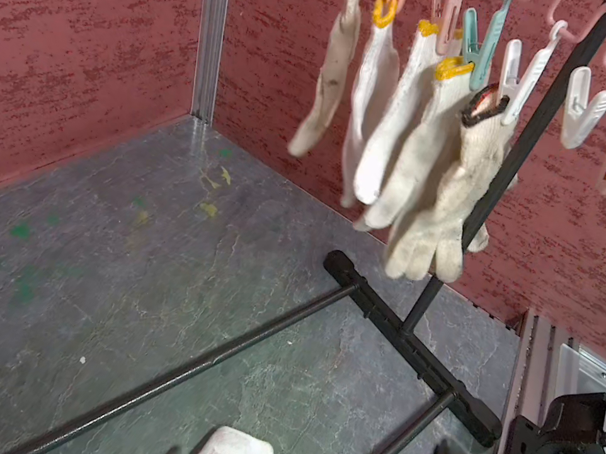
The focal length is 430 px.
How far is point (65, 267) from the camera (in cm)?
52.8
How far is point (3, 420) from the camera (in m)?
0.393
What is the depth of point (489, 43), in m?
0.319
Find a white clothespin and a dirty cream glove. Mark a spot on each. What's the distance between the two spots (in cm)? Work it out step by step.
White clothespin: pixel (584, 113), depth ~ 31.1 cm
Dirty cream glove: pixel (424, 238), depth ~ 38.5 cm
Difference in the image plane ~ 13.2 cm
Depth difference = 38.5 - 31.1 = 7.4 cm
Distance = sqrt(difference in the image plane**2 + depth difference**2) = sqrt(13.2**2 + 7.4**2) = 15.1 cm
